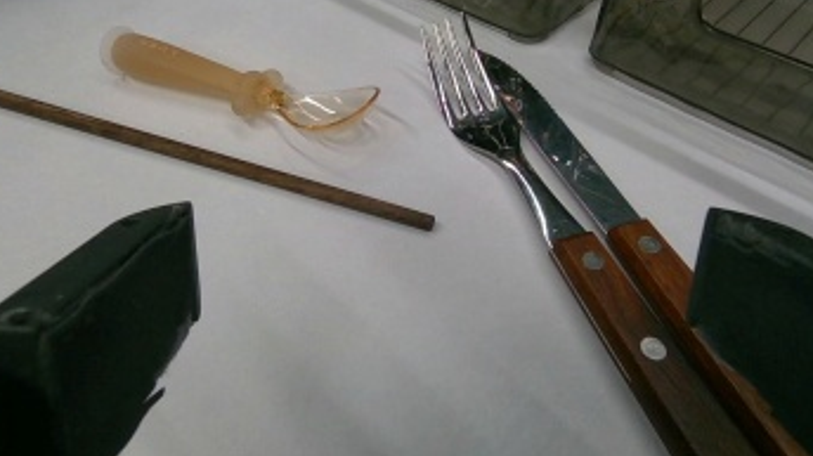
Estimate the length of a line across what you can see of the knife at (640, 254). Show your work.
True span ~ 1.3 cm
Edge pixels: (625, 266), (663, 238)
Span in pixels = sqrt((663 - 625)**2 + (266 - 238)**2) = 47 px
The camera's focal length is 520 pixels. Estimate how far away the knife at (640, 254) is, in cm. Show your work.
Distance from the camera = focal length * true span / span in pixels = 520 * 1.3 / 47 = 14.4 cm
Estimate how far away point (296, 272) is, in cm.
15.4
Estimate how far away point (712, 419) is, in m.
0.111
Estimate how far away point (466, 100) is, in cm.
19.9
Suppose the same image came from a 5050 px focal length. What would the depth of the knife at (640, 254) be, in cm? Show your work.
Distance from the camera = focal length * true span / span in pixels = 5050 * 1.3 / 47 = 139.7 cm
